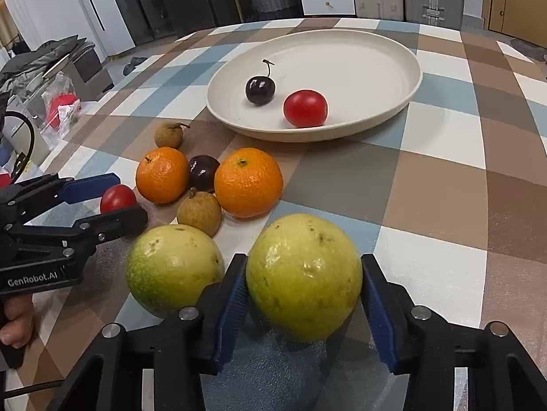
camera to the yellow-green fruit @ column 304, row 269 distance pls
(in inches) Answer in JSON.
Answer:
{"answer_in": 3.6}
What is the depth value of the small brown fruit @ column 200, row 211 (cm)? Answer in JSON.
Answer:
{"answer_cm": 15.7}
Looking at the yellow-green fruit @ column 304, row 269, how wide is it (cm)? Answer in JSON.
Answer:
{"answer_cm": 4.7}
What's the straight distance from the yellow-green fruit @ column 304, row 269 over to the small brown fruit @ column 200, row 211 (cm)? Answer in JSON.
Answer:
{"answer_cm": 9.2}
